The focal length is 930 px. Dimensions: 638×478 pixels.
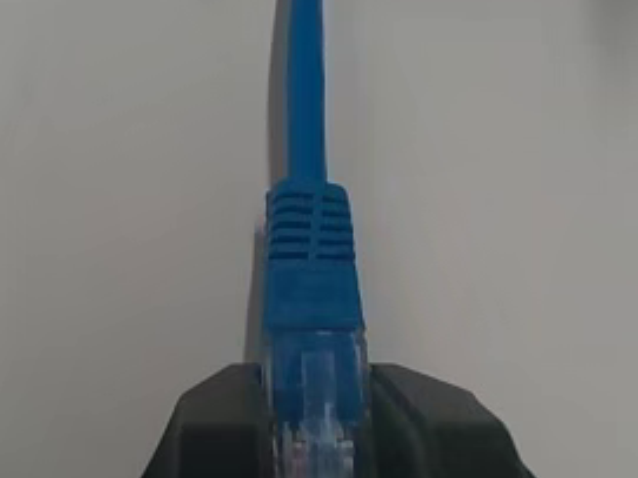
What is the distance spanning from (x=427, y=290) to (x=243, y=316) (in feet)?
0.072

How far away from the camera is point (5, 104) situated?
0.414 feet

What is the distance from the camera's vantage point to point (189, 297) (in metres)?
0.109

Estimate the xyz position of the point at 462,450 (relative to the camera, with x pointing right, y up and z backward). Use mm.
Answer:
(11, -17, -74)

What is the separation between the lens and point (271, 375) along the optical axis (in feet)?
0.297

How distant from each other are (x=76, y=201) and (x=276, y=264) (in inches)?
1.27

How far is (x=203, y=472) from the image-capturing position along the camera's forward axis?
0.070m

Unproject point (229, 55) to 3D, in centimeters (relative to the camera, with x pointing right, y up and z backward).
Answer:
(-1.3, 2.6, -13.4)

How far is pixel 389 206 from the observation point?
11.9 centimetres

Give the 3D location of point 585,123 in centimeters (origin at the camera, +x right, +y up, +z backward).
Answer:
(3.6, 1.6, -13.3)

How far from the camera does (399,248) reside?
0.376 feet

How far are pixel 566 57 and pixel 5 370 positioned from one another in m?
0.091

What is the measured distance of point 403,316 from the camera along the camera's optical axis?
0.108 metres

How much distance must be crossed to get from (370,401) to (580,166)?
0.054 m

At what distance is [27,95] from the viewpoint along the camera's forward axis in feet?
0.418

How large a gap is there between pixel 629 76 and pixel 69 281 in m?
0.086

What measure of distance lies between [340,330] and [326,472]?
15mm

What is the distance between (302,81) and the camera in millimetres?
124
